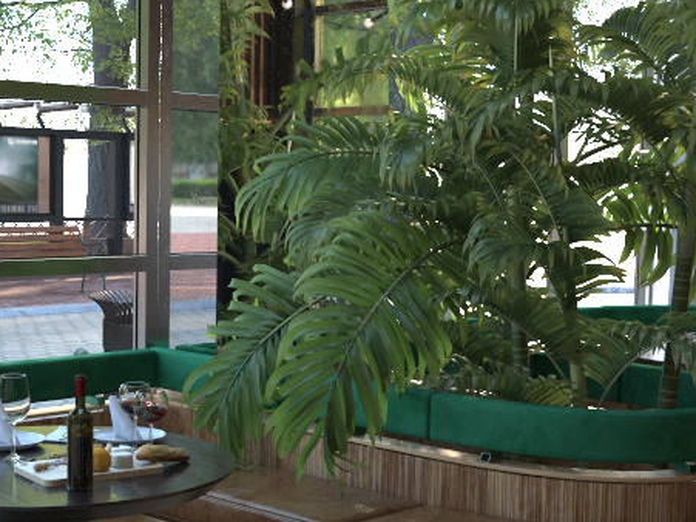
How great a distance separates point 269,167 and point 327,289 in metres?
0.90

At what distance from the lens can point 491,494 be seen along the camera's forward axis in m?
4.55

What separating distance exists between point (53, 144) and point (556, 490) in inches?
97.6

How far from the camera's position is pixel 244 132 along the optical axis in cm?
568

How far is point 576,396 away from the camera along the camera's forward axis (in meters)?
5.05

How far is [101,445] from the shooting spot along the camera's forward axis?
159 inches

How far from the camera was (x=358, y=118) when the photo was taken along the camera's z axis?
20.3 feet

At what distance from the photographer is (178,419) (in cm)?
564

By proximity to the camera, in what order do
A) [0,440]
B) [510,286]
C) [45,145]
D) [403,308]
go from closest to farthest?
[0,440]
[403,308]
[510,286]
[45,145]

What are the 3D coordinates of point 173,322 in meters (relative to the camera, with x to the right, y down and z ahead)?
(-0.74, 0.26, 5.81)

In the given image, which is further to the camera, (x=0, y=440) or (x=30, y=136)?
(x=30, y=136)

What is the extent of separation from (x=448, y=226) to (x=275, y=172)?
0.73 metres

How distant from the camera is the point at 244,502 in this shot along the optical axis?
4645 mm

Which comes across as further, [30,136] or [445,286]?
[30,136]

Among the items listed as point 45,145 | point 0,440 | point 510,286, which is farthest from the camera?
point 45,145

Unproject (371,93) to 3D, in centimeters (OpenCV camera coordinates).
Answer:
(10, -76, 622)

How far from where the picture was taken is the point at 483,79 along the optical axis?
5.30m

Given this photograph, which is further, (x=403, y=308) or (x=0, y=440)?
(x=403, y=308)

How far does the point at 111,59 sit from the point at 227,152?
0.63 metres

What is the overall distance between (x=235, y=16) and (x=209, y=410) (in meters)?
1.62

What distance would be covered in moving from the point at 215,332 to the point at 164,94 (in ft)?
3.80

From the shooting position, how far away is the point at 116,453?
12.3ft

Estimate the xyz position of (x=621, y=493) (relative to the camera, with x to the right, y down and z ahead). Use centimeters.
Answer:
(87, 74, 438)
